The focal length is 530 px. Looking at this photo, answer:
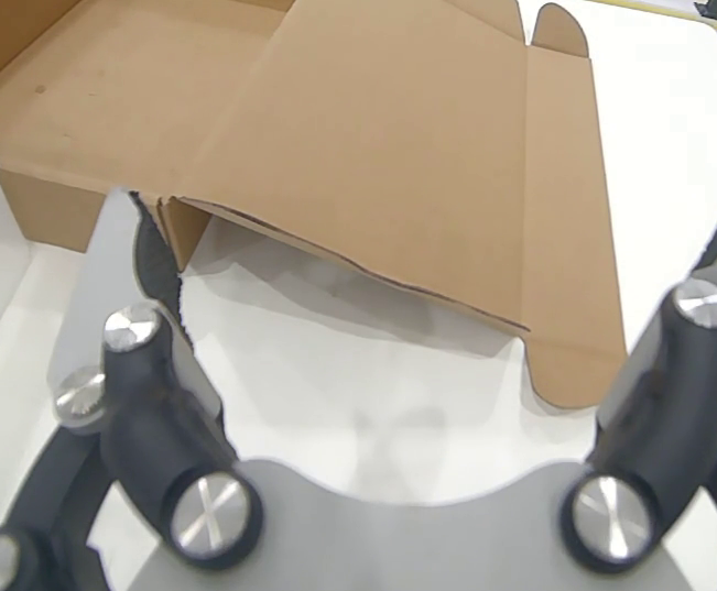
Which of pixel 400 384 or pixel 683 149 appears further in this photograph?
pixel 683 149

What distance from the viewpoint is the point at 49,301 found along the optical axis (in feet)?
1.014

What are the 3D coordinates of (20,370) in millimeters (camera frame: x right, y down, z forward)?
(-167, 36, 291)

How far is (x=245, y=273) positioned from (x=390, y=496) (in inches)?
5.64

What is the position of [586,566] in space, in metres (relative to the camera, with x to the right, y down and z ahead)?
(0.024, 0.029, 0.061)

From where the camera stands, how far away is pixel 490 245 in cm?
31.6

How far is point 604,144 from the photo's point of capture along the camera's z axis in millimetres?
400

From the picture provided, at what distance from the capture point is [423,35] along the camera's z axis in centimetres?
39.1

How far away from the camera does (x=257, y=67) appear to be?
0.318 metres

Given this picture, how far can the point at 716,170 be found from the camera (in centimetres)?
39.2

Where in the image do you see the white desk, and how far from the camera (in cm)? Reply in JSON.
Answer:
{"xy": [665, 120], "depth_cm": 42.0}

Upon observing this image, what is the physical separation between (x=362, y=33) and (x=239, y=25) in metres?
0.137

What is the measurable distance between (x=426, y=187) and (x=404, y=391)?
11.7 centimetres

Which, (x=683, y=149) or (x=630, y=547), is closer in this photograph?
(x=630, y=547)

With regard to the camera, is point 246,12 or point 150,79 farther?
point 246,12

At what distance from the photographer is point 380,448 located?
0.282 metres

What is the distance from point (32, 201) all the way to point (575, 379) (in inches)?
11.90

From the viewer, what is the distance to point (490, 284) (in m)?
0.302
